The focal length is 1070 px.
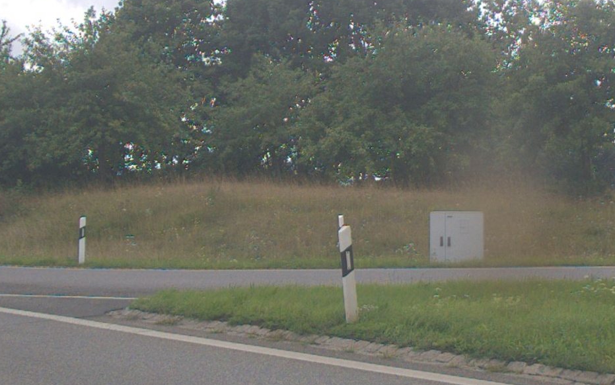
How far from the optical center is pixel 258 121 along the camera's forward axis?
44004 mm

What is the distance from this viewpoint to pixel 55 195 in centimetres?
3995

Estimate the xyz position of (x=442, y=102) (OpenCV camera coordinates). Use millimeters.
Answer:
(4763, -3030, 37399)

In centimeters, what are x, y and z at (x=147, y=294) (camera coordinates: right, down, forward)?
(-239, 145, 1625)

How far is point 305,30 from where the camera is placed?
49781 millimetres

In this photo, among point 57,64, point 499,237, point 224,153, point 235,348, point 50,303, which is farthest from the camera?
point 224,153

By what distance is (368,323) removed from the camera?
35.0 ft

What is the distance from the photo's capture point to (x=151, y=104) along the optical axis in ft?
135

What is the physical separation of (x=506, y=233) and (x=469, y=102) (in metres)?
10.7

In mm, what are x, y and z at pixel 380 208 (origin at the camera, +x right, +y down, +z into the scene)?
(2064, 417, 29908)

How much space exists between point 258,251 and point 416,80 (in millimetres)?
11885

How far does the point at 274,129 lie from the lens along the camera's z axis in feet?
143

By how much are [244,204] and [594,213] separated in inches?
418

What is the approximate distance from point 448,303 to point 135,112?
104 feet

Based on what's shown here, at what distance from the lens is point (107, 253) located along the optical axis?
93.1 ft

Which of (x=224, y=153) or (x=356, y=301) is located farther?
(x=224, y=153)

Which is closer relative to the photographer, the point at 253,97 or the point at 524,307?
the point at 524,307

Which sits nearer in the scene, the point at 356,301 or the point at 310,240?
the point at 356,301

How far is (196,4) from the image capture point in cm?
5334

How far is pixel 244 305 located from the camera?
12.4m

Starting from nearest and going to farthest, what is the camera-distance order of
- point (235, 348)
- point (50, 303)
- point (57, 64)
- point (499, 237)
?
point (235, 348) → point (50, 303) → point (499, 237) → point (57, 64)

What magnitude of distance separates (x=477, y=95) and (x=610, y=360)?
97.0 feet

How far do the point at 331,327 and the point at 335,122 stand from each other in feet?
91.2
